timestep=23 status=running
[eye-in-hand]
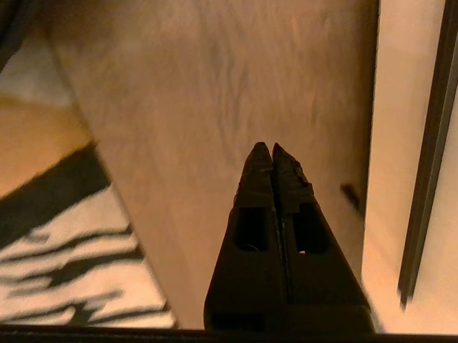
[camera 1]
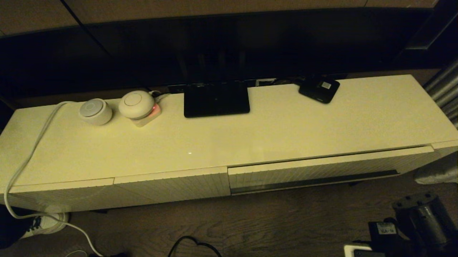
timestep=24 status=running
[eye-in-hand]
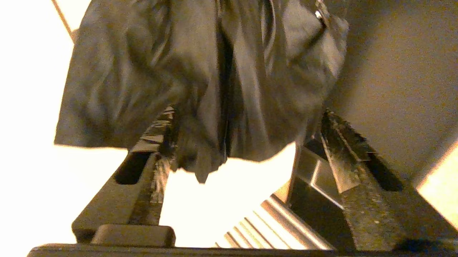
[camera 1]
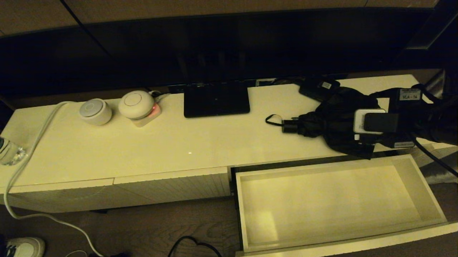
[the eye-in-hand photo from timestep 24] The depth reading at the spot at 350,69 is 41.4 cm.
